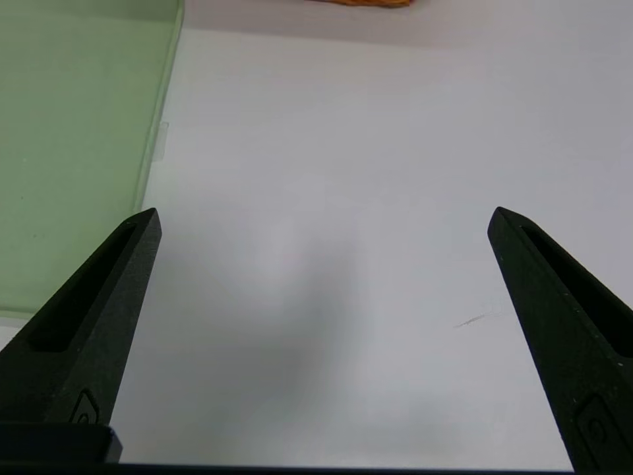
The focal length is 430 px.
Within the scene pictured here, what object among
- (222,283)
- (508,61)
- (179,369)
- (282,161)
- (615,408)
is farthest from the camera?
(508,61)

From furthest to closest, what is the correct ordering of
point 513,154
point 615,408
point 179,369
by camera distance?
1. point 513,154
2. point 179,369
3. point 615,408

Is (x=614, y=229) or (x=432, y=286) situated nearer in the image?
(x=432, y=286)

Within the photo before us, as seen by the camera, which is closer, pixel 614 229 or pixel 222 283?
pixel 222 283

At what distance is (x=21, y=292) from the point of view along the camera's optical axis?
8.91 inches

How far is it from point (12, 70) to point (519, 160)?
357mm

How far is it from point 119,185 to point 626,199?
0.33 meters

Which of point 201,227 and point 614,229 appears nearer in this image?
point 201,227

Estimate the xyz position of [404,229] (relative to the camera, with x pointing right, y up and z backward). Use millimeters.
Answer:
(54, 5, -271)

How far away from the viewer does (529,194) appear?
291 mm

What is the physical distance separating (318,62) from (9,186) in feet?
0.74

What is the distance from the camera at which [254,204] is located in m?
0.27

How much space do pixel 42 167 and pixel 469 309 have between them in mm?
275

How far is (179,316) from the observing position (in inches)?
9.17

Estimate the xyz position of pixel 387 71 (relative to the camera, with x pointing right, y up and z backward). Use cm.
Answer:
(5.2, 12.3, -32.2)

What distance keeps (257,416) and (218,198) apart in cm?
13.0

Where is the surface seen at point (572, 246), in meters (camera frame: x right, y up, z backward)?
(0.160, -0.006, -0.279)

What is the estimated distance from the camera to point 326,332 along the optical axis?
0.786ft

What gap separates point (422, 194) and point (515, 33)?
17.7 cm

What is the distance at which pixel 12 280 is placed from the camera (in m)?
0.23

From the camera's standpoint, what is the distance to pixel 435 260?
0.27 m

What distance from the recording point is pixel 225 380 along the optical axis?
223 millimetres

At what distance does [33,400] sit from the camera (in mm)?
60
